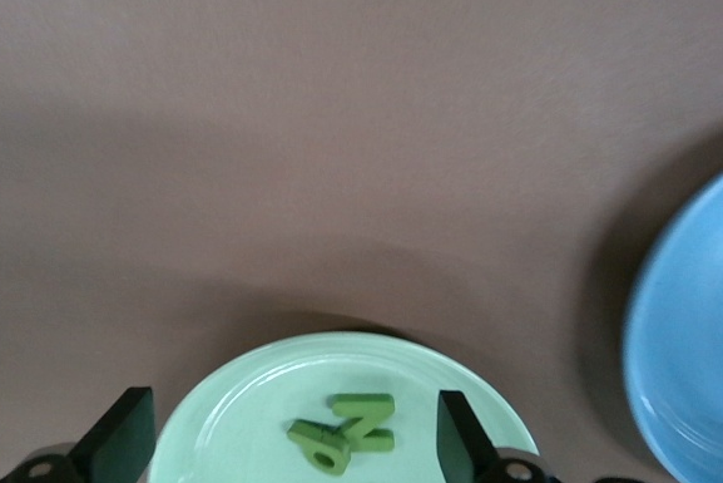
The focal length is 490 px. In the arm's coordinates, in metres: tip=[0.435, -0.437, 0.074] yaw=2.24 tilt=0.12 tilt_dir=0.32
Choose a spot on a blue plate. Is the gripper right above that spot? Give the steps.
Blue plate: at (674, 331)
Spot straight below the gripper: (309, 342)
Offset right in the image: about 0.169 m
Offset up in the image: about 0.000 m
Image right, in the arm's axes = (cos(yaw), sin(yaw)) = (cos(2.24), sin(2.24)) = (-0.620, 0.784)
Image up, in the arm's axes = (-sin(yaw), cos(yaw)) = (-0.784, -0.620)
Move = offset right * image right + offset up * image up = 0.169 * (-0.620, 0.784) + 0.000 * (-0.784, -0.620) = (-0.105, 0.132) m
Goal = tip + move = (0.435, -0.437) + (-0.105, 0.132) = (0.330, -0.305) m
Length of the move = sqrt((-0.105)^2 + 0.132^2) = 0.169 m
Lined up (within 0.02 m)? 0.169 >= 0.02, so no
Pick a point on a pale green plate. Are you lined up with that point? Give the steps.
Pale green plate: at (226, 454)
Spot straight below the gripper: (309, 342)
Offset right in the image: about -0.048 m
Offset up in the image: about -0.073 m
Image right, in the arm's axes = (cos(yaw), sin(yaw)) = (cos(2.24), sin(2.24)) = (-0.620, 0.784)
Image up, in the arm's axes = (-sin(yaw), cos(yaw)) = (-0.784, -0.620)
Move = offset right * image right + offset up * image up = -0.048 * (-0.620, 0.784) + (-0.073) * (-0.784, -0.620) = (0.087, 0.008) m
Goal = tip + move = (0.435, -0.437) + (0.087, 0.008) = (0.522, -0.429) m
Length of the move = sqrt(0.087^2 + 0.008^2) = 0.087 m
Lined up (within 0.02 m)? 0.087 >= 0.02, so no
